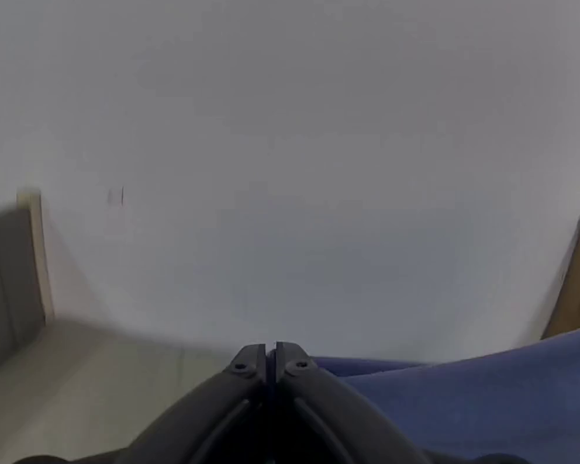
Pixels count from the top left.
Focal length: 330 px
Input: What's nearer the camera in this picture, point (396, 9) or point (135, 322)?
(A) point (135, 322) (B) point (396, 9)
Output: (B) point (396, 9)
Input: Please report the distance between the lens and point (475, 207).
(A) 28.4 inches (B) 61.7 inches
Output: (A) 28.4 inches
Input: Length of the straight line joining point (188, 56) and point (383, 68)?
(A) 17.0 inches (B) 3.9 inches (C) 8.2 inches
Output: (A) 17.0 inches
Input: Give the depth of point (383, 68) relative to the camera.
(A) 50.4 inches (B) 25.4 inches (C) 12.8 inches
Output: (B) 25.4 inches
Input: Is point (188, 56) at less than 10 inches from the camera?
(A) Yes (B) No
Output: (B) No
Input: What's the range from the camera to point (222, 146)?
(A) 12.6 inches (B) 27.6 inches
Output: (B) 27.6 inches
